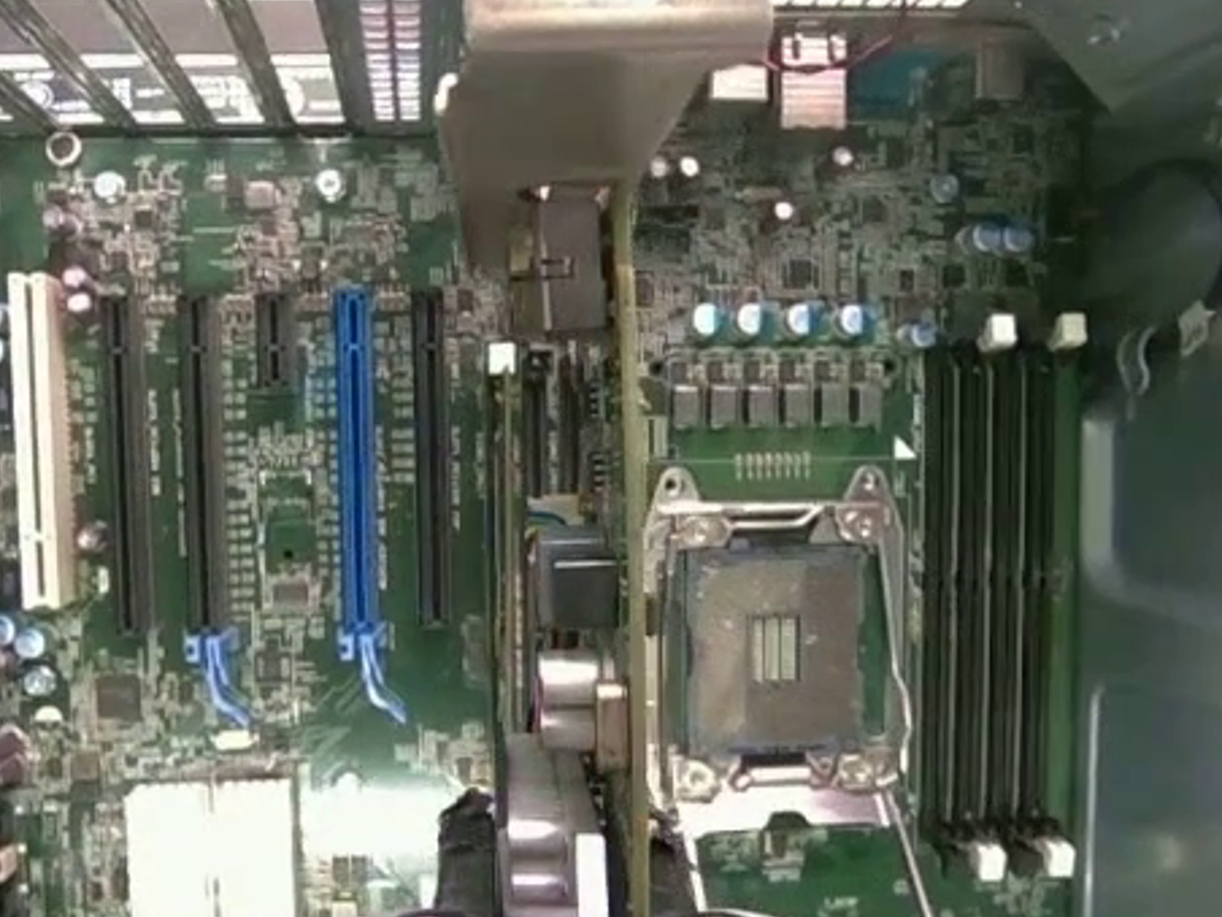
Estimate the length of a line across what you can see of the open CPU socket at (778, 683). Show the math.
Real span ≈ 8.8 cm
Endpoints: (772, 501), (783, 817)
Span in pixels = √((783 - 772)² + (817 - 501)²) = 316 px
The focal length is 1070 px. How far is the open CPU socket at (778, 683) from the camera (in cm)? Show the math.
Distance from the camera = focal length × real span / span in pixels = 1070 × 8.8 / 316 = 29.8 cm
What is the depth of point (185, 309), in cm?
27.8
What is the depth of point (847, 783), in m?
0.301
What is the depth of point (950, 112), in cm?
29.4
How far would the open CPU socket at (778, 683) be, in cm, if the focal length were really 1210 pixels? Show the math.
Distance from the camera = focal length × real span / span in pixels = 1210 × 8.8 / 316 = 33.7 cm
